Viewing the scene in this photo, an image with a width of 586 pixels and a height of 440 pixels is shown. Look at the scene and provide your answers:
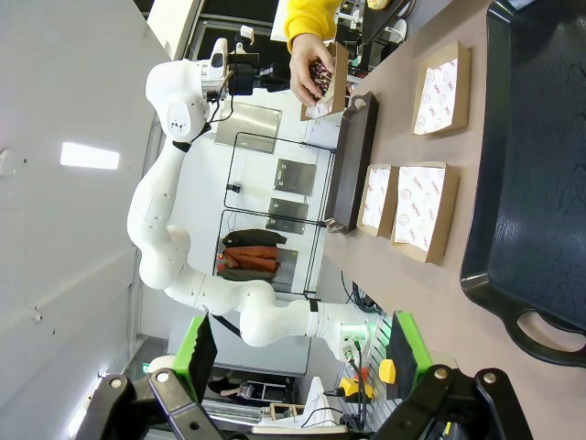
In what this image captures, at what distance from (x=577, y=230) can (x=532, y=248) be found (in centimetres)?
5.9

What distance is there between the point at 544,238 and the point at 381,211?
38.7cm

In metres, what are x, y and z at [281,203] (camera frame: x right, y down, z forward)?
(-0.160, -0.309, 4.289)

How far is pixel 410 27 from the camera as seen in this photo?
8.231 feet

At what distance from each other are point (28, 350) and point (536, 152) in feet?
8.494

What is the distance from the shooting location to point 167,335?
162.94 inches

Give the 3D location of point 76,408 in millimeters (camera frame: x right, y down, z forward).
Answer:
(-1974, 1637, 2227)

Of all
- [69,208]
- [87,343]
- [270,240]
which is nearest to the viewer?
[69,208]

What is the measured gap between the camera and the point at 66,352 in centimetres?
213.4

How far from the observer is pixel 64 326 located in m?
2.108

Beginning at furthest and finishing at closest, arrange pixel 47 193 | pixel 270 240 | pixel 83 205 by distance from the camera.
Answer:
pixel 270 240
pixel 83 205
pixel 47 193

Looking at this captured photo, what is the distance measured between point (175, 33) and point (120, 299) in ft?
10.124

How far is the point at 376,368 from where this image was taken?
853 millimetres

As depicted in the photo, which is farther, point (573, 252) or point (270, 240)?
point (270, 240)

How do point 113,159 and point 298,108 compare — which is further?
point 298,108

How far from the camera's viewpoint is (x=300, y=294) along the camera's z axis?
4.397 m

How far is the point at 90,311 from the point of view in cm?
254.0

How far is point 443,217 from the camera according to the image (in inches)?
17.32

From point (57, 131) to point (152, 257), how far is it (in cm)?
172.5

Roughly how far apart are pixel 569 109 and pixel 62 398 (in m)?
3.210

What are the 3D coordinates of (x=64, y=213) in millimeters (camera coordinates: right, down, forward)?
(-1684, -108, 2029)

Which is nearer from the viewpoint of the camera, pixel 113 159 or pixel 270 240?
pixel 113 159

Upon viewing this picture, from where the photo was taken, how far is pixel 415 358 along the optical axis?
0.101m
